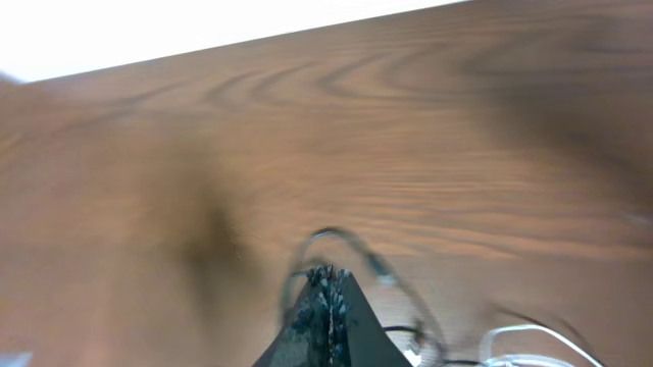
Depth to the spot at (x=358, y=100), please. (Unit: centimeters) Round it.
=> 48 cm
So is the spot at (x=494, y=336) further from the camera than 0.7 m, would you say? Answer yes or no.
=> no
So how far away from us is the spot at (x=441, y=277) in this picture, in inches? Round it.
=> 15 in
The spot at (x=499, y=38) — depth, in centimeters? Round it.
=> 43 cm
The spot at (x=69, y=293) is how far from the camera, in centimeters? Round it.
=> 56 cm
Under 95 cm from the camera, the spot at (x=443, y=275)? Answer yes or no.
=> yes
